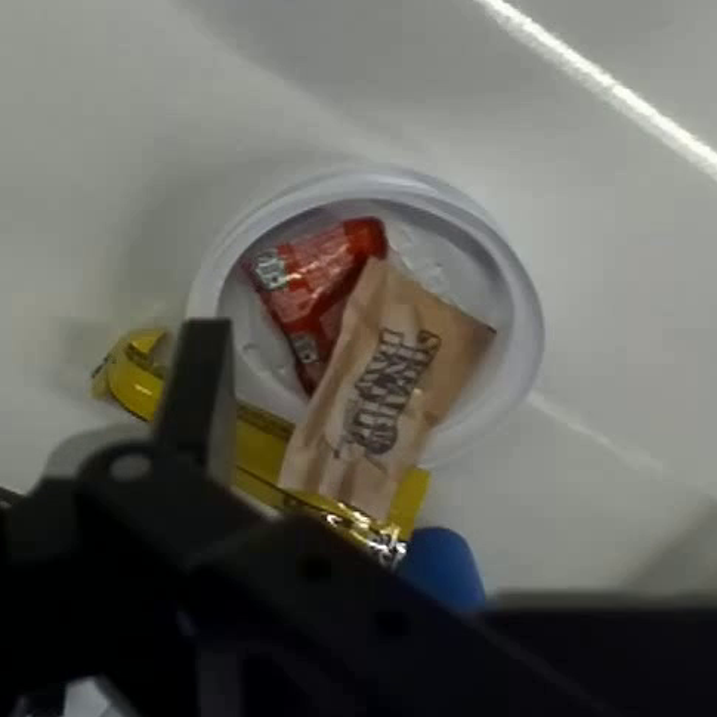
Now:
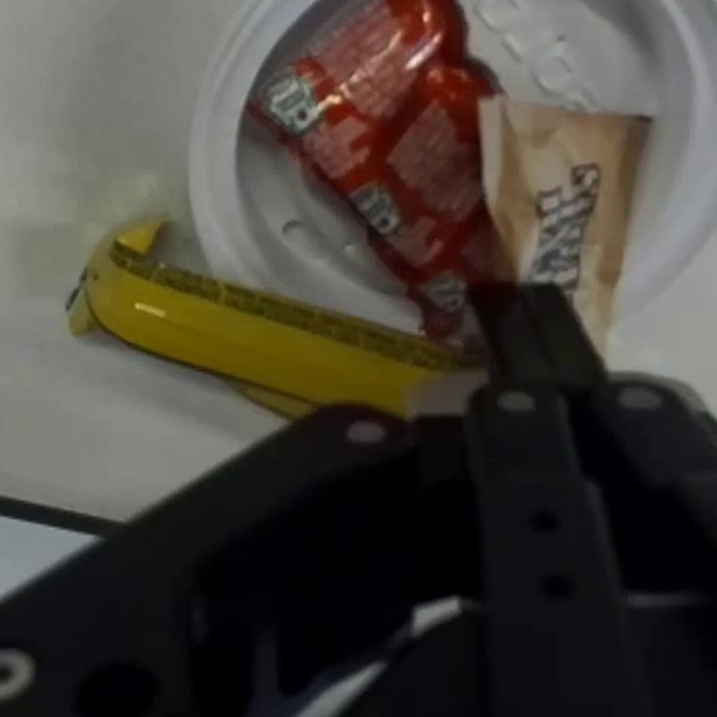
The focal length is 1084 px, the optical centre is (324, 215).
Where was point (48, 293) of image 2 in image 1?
[81, 365]
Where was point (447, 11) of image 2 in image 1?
[377, 239]
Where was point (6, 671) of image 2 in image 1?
on the gripper
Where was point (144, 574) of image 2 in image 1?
on the gripper
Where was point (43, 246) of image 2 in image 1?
[92, 341]
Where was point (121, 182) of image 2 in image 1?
[149, 308]
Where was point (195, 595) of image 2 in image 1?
on the gripper
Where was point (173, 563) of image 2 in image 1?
on the gripper
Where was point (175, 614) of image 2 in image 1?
on the gripper
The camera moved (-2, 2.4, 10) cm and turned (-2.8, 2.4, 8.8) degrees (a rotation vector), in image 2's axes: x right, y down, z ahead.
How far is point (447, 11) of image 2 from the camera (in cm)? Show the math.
Same point in image 1: (377, 239)
Lens distortion: small
Corrected for the turn = (377, 239) rotated by (2.8, -2.4, -8.8) degrees = (331, 181)
Parallax in y = 181 - 11 = 170 px
Pixels from centre = 181 - 215 = -34 px
Depth = (focal length * move down - pixels from centre * move ahead) / parallax = (1084 * 2.4 - (-34) * 10) / 170 = (2601.6 - (-340)) / 170 = 2941.6 / 170 = 17.3 cm
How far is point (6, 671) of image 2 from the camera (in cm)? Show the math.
Same point in image 1: it moves with the camera, so can't triangulate
Estimated depth ~ 8.6 cm
